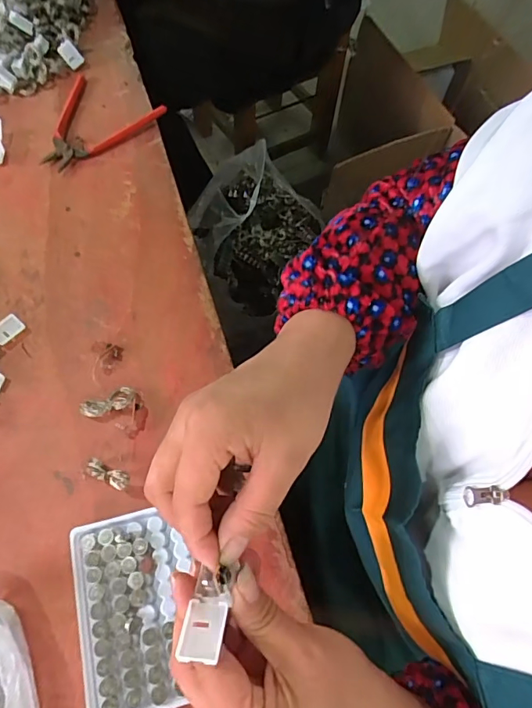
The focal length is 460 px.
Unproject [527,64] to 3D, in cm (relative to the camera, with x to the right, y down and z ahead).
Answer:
(78.3, -86.7, 138.5)

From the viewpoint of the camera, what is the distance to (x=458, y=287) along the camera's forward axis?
286 millimetres

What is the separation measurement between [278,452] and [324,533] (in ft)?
0.838

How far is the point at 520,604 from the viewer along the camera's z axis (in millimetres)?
240

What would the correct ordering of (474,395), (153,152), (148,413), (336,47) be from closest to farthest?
(474,395) < (148,413) < (153,152) < (336,47)

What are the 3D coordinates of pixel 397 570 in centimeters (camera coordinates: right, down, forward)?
(8.5, 14.0, 29.9)

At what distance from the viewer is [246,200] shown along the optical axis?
92.9 centimetres

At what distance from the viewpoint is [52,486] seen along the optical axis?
1.243 feet

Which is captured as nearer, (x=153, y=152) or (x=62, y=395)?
(x=62, y=395)

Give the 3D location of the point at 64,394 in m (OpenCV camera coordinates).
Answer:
(-0.179, 0.036, 0.411)

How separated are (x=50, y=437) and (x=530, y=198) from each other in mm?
387

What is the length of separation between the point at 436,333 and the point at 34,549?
0.338 meters

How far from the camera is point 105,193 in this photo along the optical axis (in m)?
0.505

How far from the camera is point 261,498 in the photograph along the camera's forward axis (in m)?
0.233

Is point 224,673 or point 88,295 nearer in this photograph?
point 224,673

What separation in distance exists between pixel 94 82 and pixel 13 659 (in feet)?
1.993

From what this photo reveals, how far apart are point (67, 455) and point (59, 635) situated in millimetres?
132

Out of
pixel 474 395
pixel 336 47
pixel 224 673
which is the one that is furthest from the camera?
pixel 336 47

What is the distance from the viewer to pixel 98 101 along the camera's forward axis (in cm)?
56.8

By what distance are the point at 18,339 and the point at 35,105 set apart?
32.2 centimetres

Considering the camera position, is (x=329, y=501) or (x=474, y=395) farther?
(x=329, y=501)

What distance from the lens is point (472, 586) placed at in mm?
259

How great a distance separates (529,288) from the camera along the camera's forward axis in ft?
0.783
